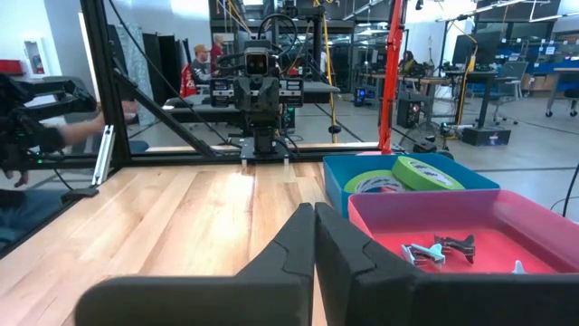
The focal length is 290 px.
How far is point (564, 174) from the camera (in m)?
3.016
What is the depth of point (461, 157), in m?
3.557
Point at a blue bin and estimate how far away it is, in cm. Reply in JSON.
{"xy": [345, 167], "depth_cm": 59.6}
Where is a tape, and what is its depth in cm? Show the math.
Location: (376, 180)
Edge pixels: (347, 182), (397, 180)
Size in the image = √((397 - 347)² + (182 - 180)²) = 50 px
Real size ≈ 8.7 cm
Depth = focal length × real size / size in the image = 290 × 8.7 / 50 = 50.5 cm
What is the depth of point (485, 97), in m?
4.350
